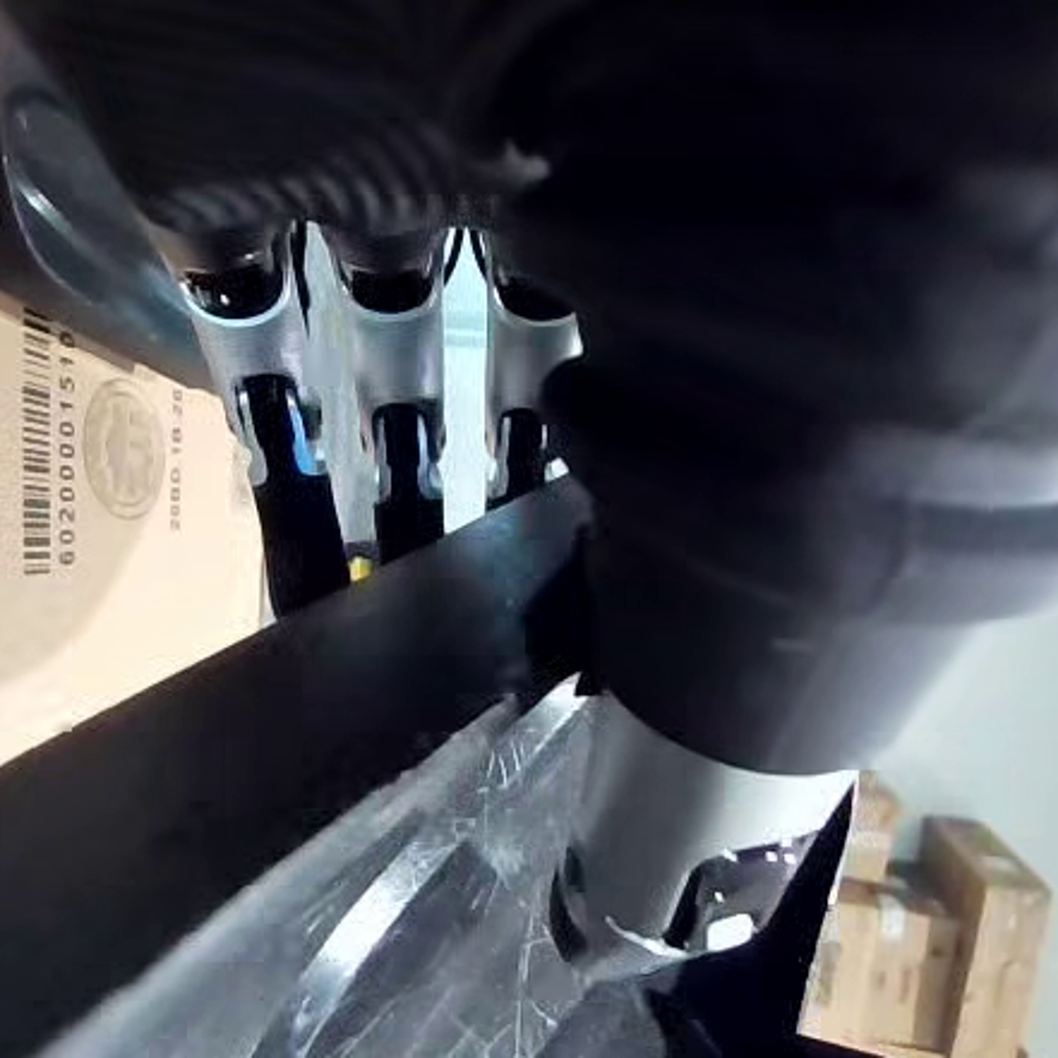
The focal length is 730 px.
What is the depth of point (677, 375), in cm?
6.3
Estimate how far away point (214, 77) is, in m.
0.07
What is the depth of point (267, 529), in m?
0.14
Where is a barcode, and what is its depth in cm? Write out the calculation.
Pixel: (34, 329)
Opposite edges: (35, 313), (35, 574)
Apparent span = 574 - 313 = 261 px
True span: about 9.7 cm
Depth = focal length * true span / apparent span = 730 * 9.7 / 261 = 27.1 cm
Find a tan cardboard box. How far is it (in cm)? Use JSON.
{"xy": [13, 538], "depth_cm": 26.7}
